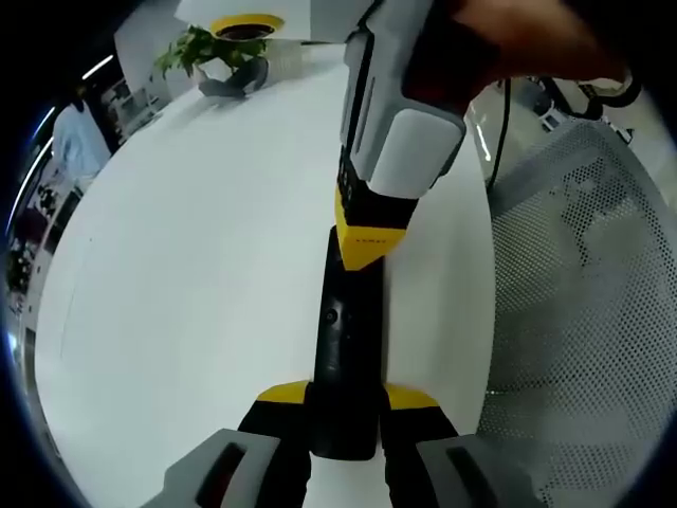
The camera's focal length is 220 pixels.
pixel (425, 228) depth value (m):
0.17
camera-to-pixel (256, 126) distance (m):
0.26
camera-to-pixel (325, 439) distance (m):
0.09
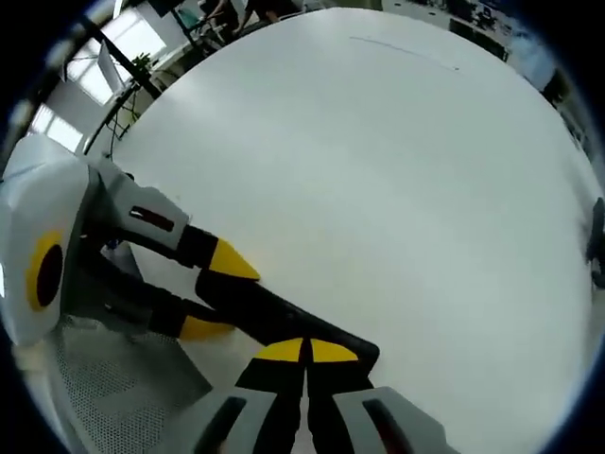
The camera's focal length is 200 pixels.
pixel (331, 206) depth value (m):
0.16
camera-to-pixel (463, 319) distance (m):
0.11
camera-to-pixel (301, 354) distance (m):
0.08
